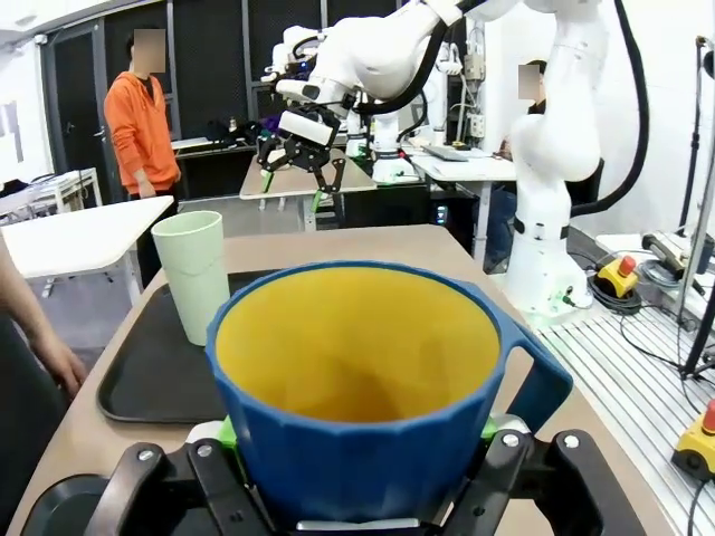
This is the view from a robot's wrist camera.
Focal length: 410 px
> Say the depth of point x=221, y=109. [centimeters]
The depth of point x=221, y=109 is 395.2 cm.
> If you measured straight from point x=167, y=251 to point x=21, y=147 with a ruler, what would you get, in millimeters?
Between point x=167, y=251 and point x=21, y=147, the distance is 4729 mm.
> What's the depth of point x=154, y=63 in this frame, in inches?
The camera sees point x=154, y=63 at a depth of 72.5 in.
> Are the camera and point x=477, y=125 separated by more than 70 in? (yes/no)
yes
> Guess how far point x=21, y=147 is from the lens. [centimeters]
In this image, the depth of point x=21, y=147 is roughly 324.0 cm.
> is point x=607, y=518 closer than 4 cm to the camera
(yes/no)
no
